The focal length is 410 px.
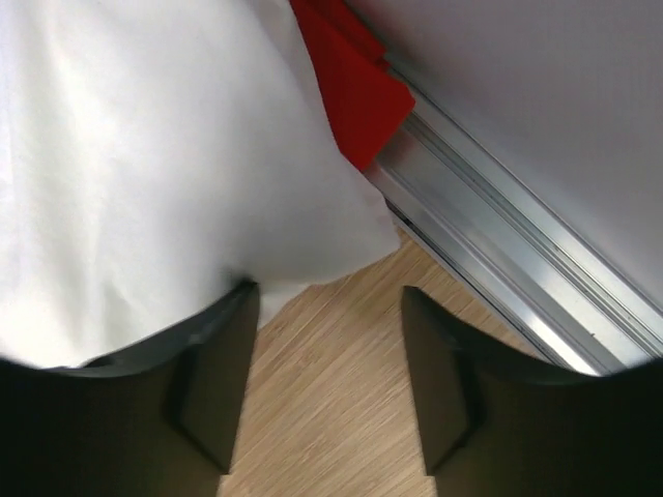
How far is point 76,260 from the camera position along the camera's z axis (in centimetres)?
14.1

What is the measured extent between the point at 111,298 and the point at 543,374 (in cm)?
13.1

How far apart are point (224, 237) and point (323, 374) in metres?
0.108

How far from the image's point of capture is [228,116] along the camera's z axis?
0.412 ft

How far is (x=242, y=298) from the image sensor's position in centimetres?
12.8

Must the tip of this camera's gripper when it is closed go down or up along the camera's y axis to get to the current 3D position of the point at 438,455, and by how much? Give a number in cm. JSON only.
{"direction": "down", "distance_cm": 3.1}

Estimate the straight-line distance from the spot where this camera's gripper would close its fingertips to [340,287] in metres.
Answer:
0.051

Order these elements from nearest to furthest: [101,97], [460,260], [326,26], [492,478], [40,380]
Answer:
[40,380] → [492,478] → [101,97] → [326,26] → [460,260]

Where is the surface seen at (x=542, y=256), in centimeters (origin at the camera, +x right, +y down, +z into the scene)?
(8.9, 0.4, 17.2)

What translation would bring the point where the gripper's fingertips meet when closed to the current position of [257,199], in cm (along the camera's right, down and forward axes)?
(-2.2, -3.4, -1.5)

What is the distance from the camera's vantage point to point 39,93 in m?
0.131

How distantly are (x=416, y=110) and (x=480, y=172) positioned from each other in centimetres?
3.8

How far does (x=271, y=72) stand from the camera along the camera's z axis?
12.6 centimetres

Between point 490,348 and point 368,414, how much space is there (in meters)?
0.137

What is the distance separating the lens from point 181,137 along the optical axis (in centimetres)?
12.7

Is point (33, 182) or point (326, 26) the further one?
point (326, 26)

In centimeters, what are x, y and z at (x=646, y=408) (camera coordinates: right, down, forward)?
(2.9, 1.5, 3.7)

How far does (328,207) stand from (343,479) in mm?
161

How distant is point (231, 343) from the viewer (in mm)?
114

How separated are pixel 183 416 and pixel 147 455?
0.012m

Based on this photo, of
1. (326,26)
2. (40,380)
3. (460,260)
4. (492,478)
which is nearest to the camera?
(40,380)

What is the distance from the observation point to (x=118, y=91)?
12.2cm

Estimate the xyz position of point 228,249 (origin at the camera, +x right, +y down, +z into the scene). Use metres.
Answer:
(-0.035, 0.000, 0.135)

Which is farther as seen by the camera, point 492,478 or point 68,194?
point 68,194

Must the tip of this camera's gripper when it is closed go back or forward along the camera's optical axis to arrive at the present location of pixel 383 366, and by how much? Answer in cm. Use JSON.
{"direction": "forward", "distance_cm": 5.1}

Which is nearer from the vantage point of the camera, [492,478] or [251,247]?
[492,478]

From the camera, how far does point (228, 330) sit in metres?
0.110
